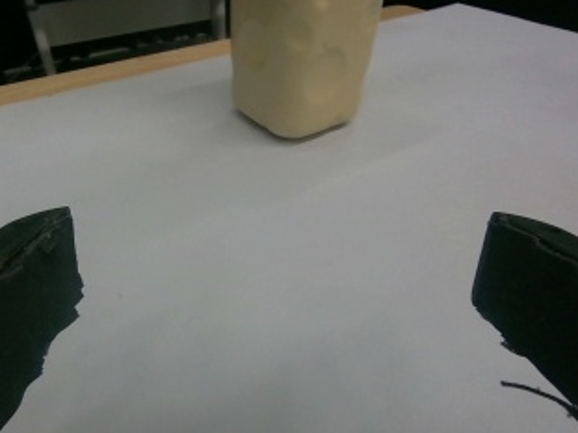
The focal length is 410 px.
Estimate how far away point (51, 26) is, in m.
1.496
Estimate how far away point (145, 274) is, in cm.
20.5
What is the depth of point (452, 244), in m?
0.223
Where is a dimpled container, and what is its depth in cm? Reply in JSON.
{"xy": [305, 28], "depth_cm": 24.2}
